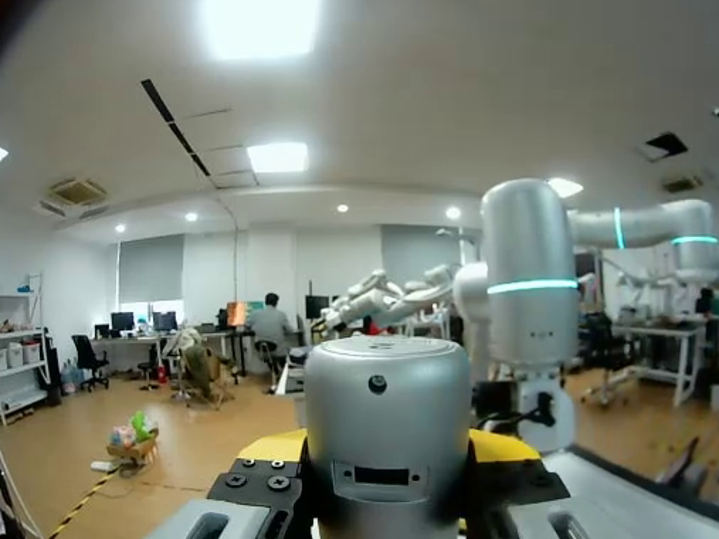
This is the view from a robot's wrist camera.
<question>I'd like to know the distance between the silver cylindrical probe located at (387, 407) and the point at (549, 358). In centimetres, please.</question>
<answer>approx. 23.6 centimetres</answer>
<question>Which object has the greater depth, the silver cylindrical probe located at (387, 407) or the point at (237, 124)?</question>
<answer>the point at (237, 124)</answer>
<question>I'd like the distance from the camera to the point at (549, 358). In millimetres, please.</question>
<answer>approx. 227 millimetres</answer>
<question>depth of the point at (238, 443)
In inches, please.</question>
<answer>approx. 81.3 inches</answer>
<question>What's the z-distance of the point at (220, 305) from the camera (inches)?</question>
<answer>approx. 177.7 inches</answer>
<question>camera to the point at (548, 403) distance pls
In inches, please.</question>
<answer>approx. 8.6 inches</answer>
